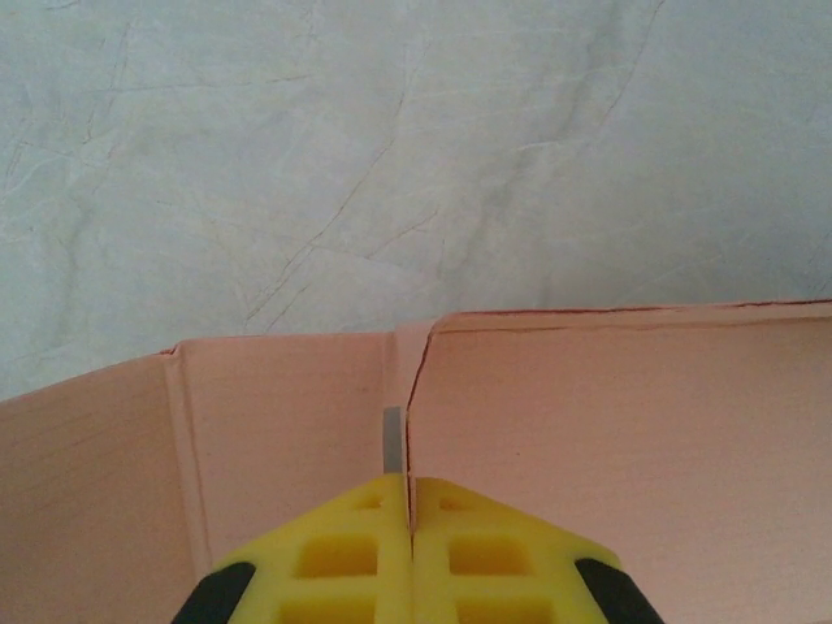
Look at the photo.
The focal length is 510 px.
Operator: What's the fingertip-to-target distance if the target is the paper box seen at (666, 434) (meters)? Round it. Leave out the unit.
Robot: 0.09
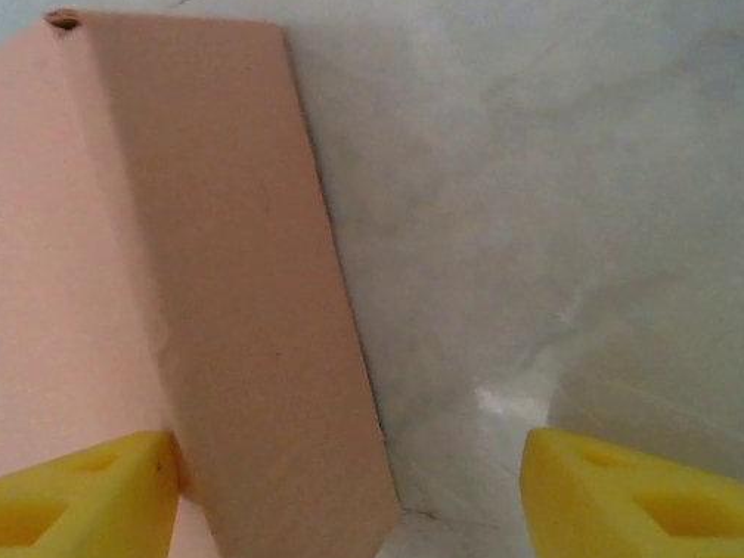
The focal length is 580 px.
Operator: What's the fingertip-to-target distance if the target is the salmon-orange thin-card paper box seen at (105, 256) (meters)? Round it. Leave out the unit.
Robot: 0.05
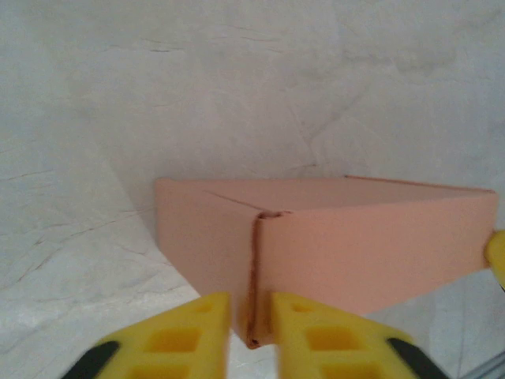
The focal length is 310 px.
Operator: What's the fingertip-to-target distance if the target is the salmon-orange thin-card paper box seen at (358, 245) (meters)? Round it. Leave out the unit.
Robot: 0.04
